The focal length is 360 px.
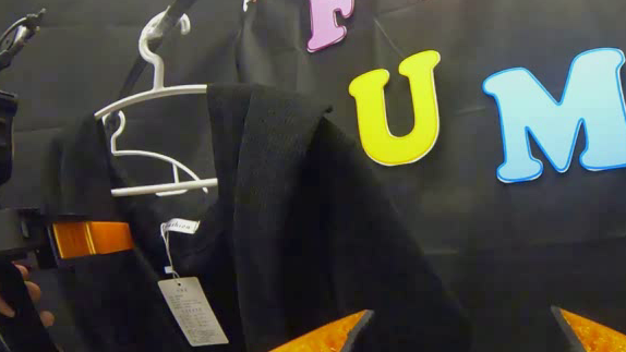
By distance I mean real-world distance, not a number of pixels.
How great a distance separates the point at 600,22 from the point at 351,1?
0.770 meters

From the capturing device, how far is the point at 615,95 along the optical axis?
491 mm

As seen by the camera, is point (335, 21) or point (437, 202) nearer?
point (437, 202)

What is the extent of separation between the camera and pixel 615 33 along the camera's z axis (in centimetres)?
48.1

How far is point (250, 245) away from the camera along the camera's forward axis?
0.264m

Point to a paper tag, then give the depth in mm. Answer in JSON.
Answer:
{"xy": [192, 310], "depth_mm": 331}

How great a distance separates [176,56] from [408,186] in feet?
3.691

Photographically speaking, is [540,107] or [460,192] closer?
[540,107]

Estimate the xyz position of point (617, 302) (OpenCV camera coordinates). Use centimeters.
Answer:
(60.8, 33.2, 48.4)

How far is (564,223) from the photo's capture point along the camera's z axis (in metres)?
0.574

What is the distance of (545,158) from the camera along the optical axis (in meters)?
0.605

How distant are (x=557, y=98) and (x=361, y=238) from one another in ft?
2.024

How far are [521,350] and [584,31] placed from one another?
89.7cm

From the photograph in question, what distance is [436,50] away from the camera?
80.3 centimetres

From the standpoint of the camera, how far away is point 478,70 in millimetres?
722

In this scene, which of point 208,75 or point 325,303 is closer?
point 325,303

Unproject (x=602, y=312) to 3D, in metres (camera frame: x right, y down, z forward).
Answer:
(0.586, 0.362, 0.508)

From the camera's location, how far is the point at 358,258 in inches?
10.50
